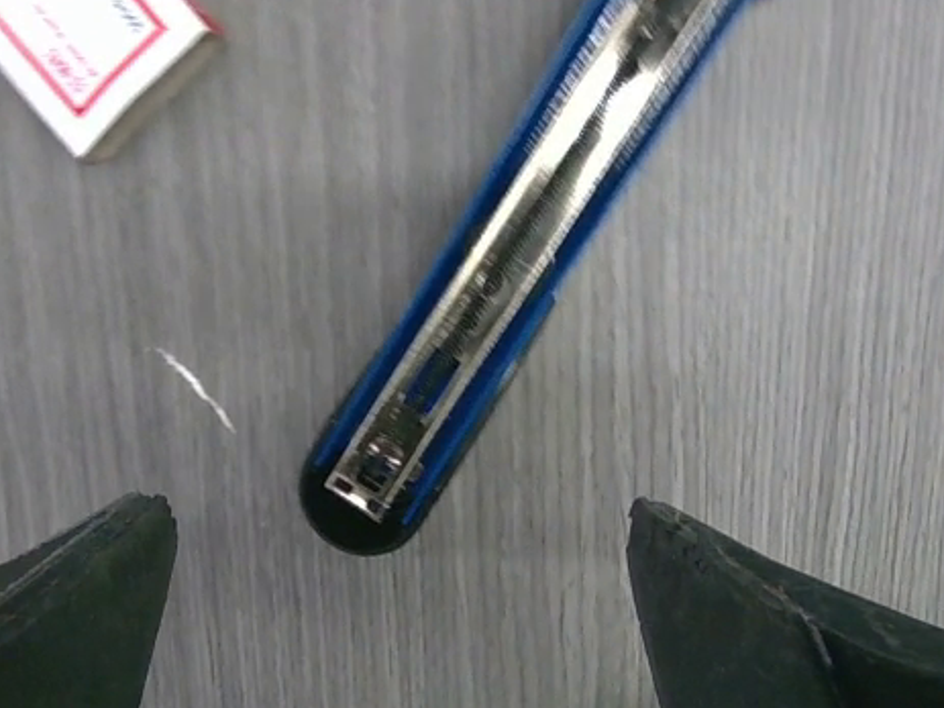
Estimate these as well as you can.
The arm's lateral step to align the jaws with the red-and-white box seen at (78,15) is 6 centimetres to the left.
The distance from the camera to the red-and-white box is 16 centimetres.
